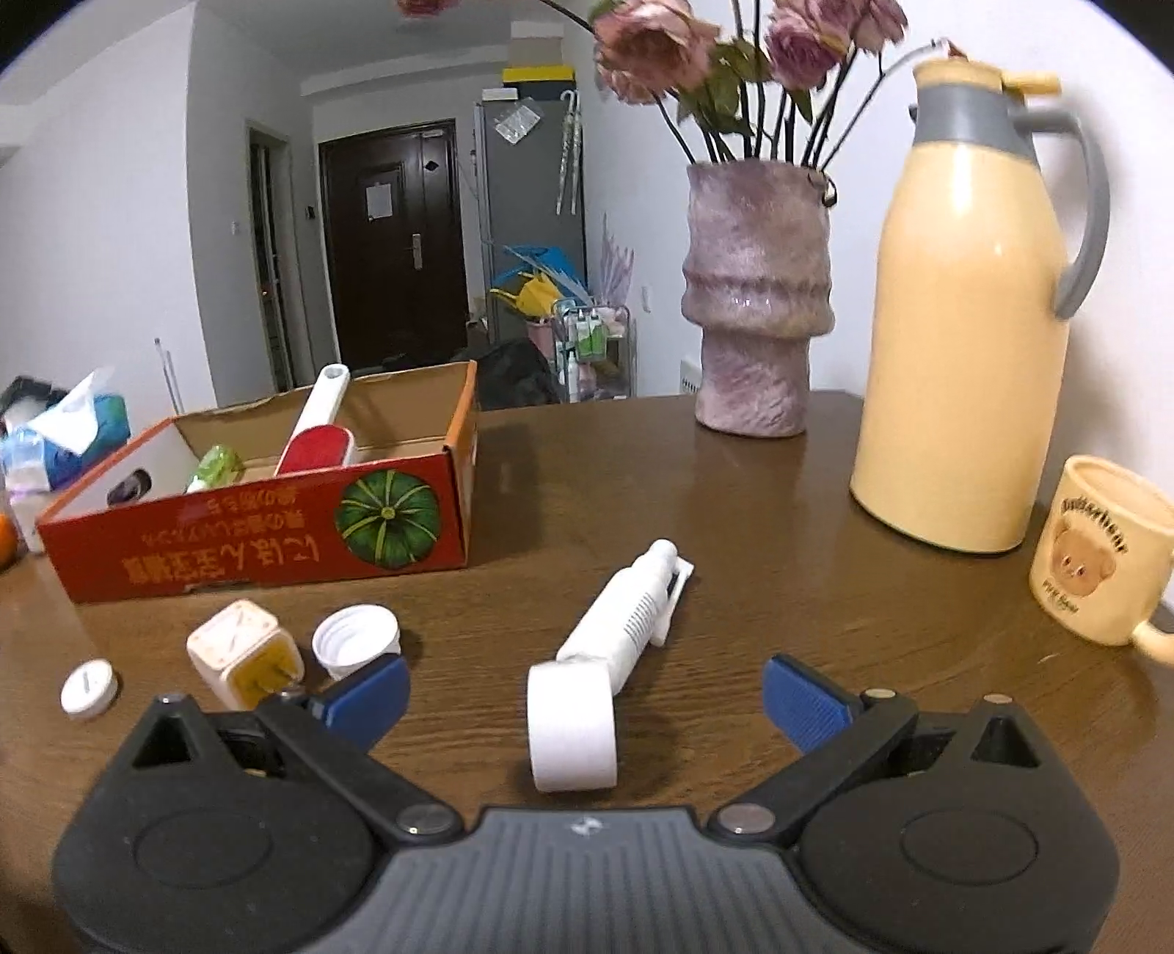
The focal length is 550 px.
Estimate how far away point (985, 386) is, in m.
0.240
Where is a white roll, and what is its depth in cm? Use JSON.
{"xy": [569, 697], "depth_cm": 15.7}
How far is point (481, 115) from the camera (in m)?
2.189
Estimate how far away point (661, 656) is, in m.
0.234
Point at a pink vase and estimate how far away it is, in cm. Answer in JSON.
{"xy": [756, 266], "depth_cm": 37.4}
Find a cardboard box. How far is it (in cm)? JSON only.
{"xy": [393, 511], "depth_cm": 27.2}
